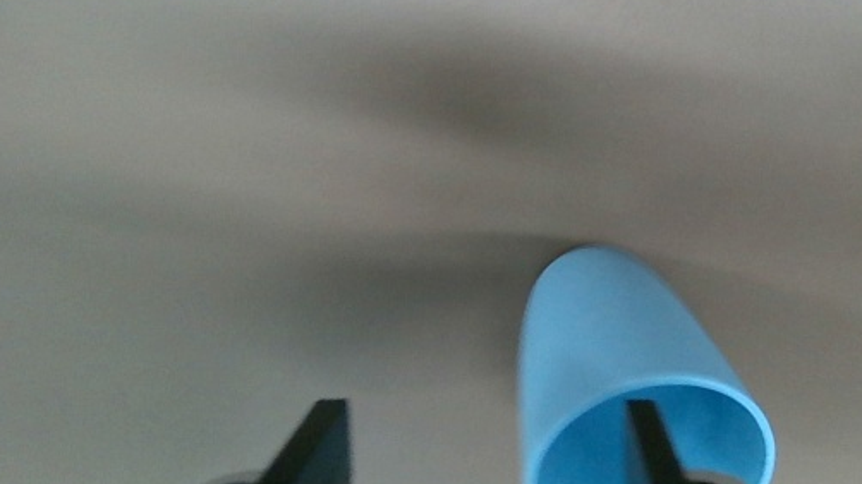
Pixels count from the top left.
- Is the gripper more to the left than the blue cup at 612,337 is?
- yes
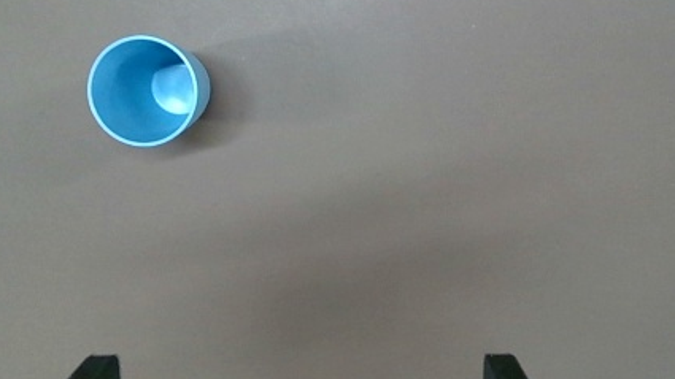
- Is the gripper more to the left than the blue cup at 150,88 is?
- no
